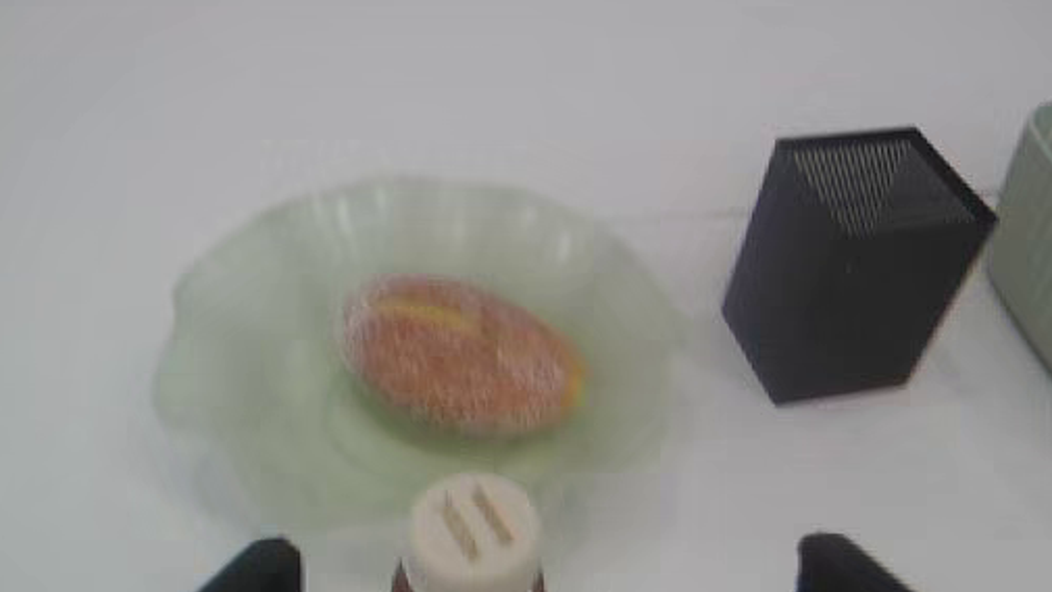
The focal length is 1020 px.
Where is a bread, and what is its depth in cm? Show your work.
Location: (451, 353)
Endpoints: (346, 305), (570, 412)
Span in pixels = sqrt((570 - 346)^2 + (412 - 305)^2) = 248 px
True span: about 10.8 cm
Distance from the camera = focal length * true span / span in pixels = 1020 * 10.8 / 248 = 44.4 cm
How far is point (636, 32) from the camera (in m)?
0.733
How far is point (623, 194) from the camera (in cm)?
59.9
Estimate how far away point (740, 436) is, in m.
0.473
